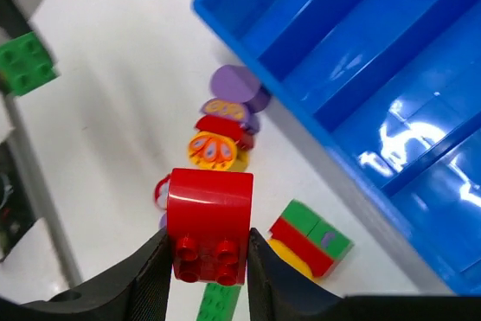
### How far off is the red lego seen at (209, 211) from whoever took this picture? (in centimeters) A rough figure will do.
About 13 centimeters.

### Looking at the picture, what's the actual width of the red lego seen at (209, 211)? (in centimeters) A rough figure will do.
About 3 centimeters.

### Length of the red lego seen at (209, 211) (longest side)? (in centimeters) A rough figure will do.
About 5 centimeters.

